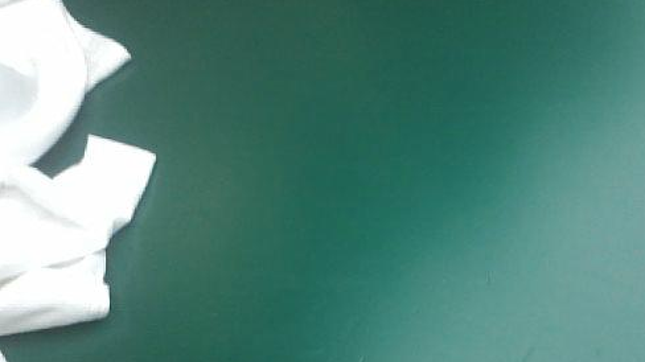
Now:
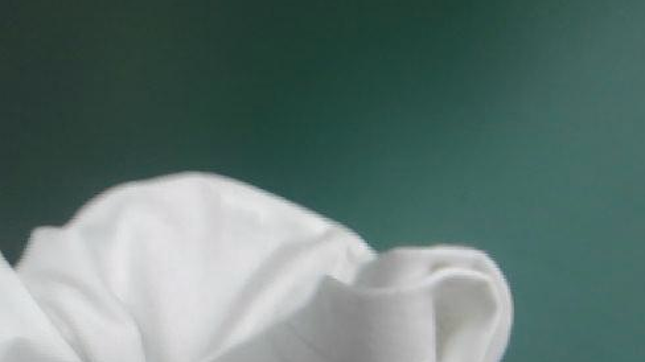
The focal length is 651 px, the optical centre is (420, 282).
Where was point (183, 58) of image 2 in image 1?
[305, 141]
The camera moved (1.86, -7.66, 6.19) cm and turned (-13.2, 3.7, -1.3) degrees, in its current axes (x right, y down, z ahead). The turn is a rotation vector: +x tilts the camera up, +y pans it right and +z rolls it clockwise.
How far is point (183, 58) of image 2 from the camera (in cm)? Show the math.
In image 1: (305, 141)
Lens distortion: small
Without the rotation = (305, 141) rotated by (13.2, -3.7, 1.3) degrees = (255, -34)
Disparity in y = -34 - 58 = -92 px
Pixels from centre = -34 - 282 = -316 px
Depth = (focal length · move down - pixels from centre · move ahead) / disparity = (651 · (-7.66) - (-316) · 6.19) / (-92) = (-4986.66 - (-1956.04)) / (-92) = -3030.62 / (-92) = 32.9 cm
